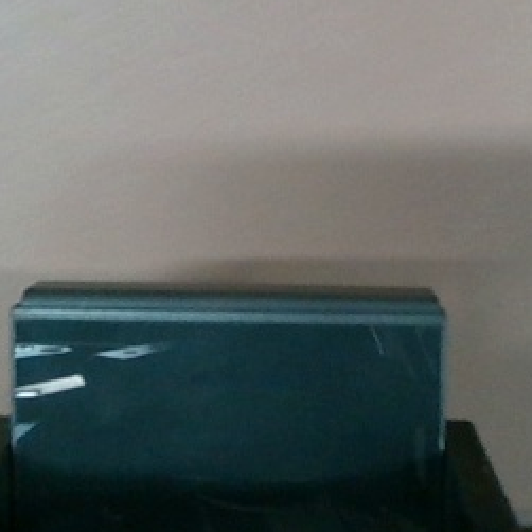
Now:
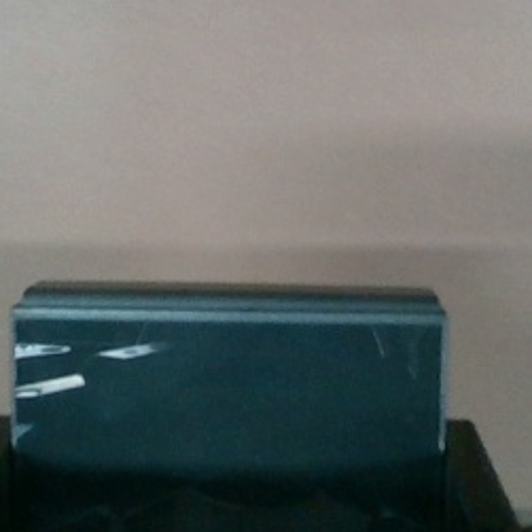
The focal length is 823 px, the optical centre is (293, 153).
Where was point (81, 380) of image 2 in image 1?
moved
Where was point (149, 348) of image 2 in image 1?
moved
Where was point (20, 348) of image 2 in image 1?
moved
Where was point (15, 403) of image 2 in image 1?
on the gripper
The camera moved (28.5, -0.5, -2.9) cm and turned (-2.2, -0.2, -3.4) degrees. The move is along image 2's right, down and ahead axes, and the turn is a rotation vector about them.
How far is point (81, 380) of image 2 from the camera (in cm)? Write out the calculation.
Same point in image 1: it moved, so can't triangulate
Estimated depth ≈ 13.8 cm
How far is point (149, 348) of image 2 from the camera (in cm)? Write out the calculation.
Same point in image 1: it moved, so can't triangulate
Estimated depth ≈ 13.8 cm
